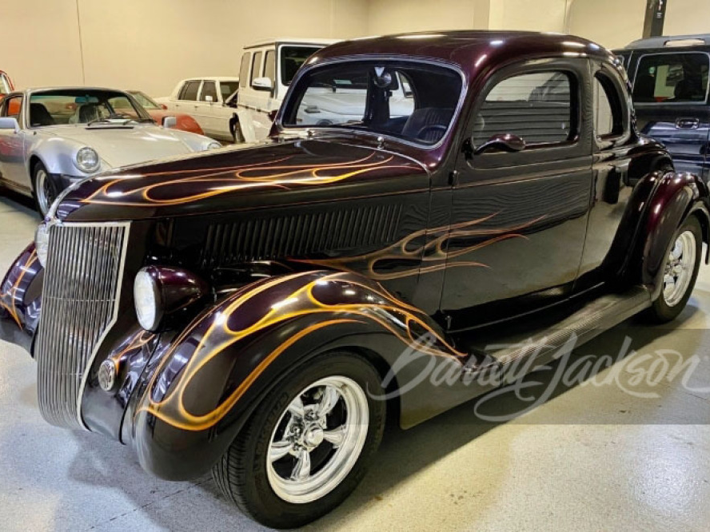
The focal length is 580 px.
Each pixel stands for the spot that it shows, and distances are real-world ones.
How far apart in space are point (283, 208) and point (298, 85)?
4.64 feet

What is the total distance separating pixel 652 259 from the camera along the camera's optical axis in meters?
3.34

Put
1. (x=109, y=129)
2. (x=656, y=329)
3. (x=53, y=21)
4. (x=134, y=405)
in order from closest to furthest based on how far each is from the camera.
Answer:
(x=134, y=405), (x=656, y=329), (x=109, y=129), (x=53, y=21)

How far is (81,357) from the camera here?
2.02 m

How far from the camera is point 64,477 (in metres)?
2.26

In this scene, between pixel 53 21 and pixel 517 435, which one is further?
pixel 53 21

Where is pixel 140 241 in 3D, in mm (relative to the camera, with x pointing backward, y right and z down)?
(-1937, -716, -81)

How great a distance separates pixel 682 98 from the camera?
5.94 metres

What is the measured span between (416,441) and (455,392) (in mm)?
368

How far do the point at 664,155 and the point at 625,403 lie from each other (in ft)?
5.41

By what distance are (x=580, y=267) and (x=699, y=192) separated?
1.07 metres

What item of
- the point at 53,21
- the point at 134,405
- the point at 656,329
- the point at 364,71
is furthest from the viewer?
the point at 53,21

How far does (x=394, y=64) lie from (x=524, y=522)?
2056 mm

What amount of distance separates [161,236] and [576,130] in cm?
214

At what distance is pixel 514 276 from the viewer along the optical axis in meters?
2.86

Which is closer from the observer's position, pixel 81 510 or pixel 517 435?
pixel 81 510

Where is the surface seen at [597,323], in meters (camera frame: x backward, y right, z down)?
(-2.97, 1.24, 0.30)

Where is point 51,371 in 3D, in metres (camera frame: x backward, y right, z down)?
(-2.09, -1.09, 0.38)

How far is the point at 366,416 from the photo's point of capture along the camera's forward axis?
2082 millimetres

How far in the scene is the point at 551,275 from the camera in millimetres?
3062

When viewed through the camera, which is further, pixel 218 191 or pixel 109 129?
pixel 109 129

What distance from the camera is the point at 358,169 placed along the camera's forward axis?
230cm

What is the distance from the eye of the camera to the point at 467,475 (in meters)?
2.30
